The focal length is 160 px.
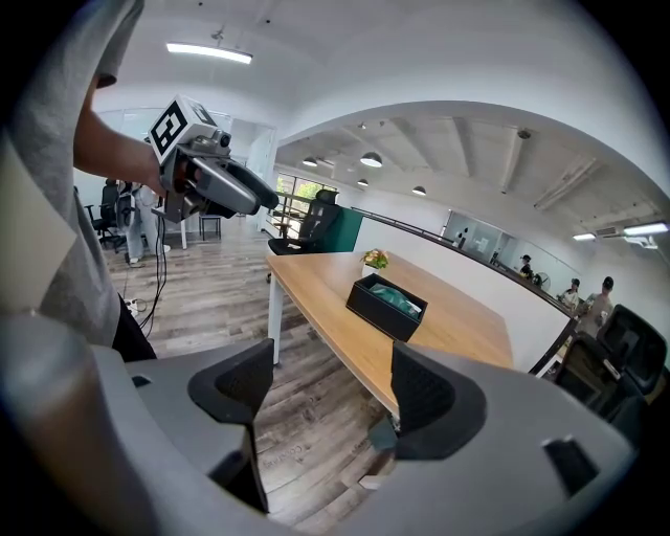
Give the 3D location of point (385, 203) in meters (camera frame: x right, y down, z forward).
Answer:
(2.144, -2.686, 6.485)

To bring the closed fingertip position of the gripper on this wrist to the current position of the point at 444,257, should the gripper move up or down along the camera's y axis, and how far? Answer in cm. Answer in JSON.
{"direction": "up", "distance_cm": 11.2}

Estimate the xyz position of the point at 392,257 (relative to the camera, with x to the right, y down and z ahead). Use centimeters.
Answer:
(43.3, -6.5, 119.8)

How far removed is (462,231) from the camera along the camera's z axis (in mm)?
4759

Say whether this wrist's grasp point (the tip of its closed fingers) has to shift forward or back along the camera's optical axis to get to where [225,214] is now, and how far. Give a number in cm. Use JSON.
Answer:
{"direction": "forward", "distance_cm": 9.3}

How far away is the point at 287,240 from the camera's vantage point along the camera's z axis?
6.236ft

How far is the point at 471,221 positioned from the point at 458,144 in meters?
2.724

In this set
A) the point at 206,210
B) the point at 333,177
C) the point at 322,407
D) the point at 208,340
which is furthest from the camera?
the point at 333,177

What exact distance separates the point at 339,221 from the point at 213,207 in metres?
1.661

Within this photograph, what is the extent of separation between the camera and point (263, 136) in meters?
3.048

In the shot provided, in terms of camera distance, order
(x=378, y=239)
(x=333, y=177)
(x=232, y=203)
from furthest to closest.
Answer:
1. (x=333, y=177)
2. (x=378, y=239)
3. (x=232, y=203)

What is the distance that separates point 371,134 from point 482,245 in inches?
200.64

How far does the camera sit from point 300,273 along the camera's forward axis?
611 mm

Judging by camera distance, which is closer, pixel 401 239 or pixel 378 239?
pixel 401 239

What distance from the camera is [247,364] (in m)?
0.061

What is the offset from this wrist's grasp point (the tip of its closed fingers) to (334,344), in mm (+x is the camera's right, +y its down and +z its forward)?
(2, 137, 249)

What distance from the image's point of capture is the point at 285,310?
1.477 meters

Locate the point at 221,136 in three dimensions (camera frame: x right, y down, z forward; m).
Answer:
(-0.160, -0.179, 0.155)

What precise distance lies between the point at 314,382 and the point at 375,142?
19.156ft

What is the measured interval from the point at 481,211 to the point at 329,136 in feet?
18.375

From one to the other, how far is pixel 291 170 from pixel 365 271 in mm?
5748

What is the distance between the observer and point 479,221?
4.251 meters

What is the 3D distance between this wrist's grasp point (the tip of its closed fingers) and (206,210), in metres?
0.235

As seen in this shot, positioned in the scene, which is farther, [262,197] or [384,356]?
[384,356]

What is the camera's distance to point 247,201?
152mm

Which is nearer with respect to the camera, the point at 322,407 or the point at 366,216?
the point at 322,407

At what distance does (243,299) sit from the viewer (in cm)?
143.3
